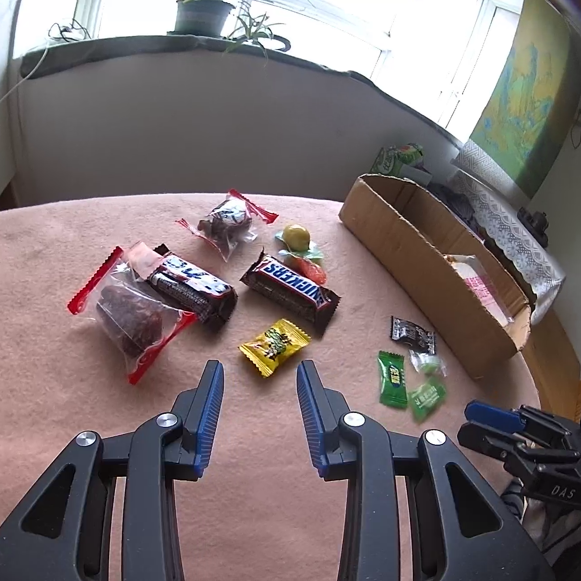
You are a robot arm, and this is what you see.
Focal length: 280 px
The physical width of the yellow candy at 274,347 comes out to 1.0 in.
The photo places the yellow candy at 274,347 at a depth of 7.0 in.
